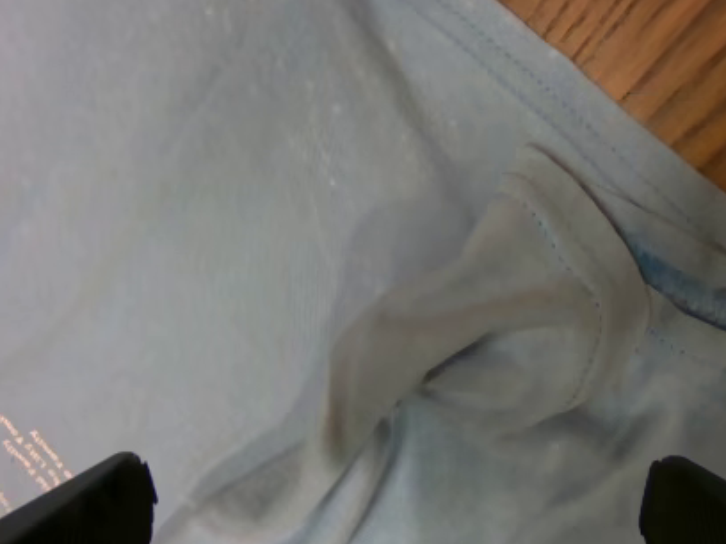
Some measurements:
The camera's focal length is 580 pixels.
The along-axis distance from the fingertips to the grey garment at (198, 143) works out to 124 mm.
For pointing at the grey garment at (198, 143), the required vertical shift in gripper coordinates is up.
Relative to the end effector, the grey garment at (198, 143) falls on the left.
